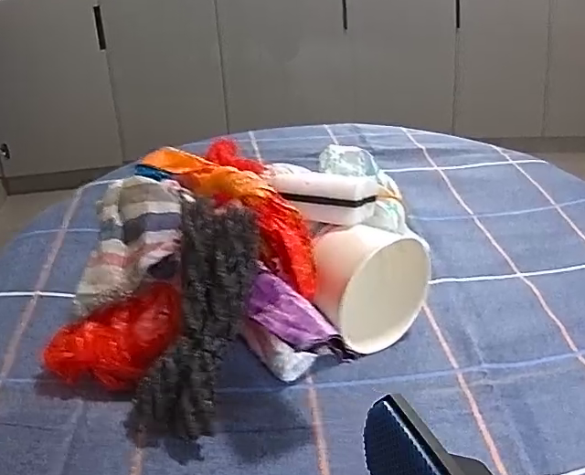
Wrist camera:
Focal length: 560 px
1. Depth to the spot at pixel (218, 120), please.
A) 593 cm B) 336 cm C) 1048 cm D) 190 cm
D
2. How far apart are the spot at pixel (454, 440) and the spot at pixel (46, 54) in real space, point to point?
A) 392 cm B) 38 cm C) 179 cm D) 82 cm
C
3. From where this photo was taken, how far away is the spot at pixel (320, 266)?
A) 72 cm B) 156 cm C) 33 cm D) 338 cm
C
